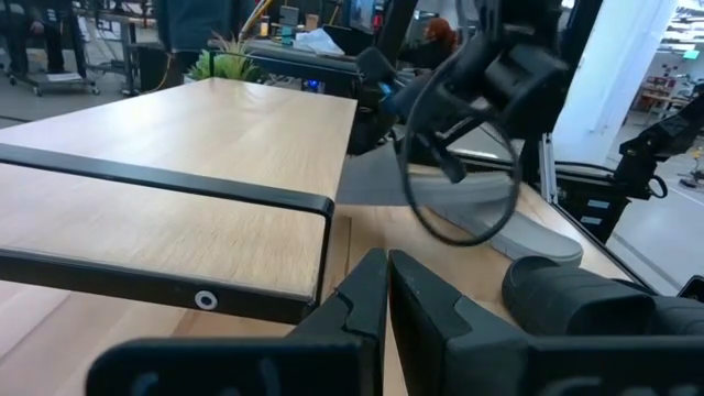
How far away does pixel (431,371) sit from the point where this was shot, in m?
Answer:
0.065 meters.
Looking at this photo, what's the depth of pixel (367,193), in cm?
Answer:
37.1 centimeters.
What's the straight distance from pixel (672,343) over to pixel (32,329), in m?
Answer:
0.296 meters.
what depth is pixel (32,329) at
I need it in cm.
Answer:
21.4 centimeters.
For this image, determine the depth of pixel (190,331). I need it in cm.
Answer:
22.9 centimeters.
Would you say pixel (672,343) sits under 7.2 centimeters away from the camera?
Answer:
Yes.
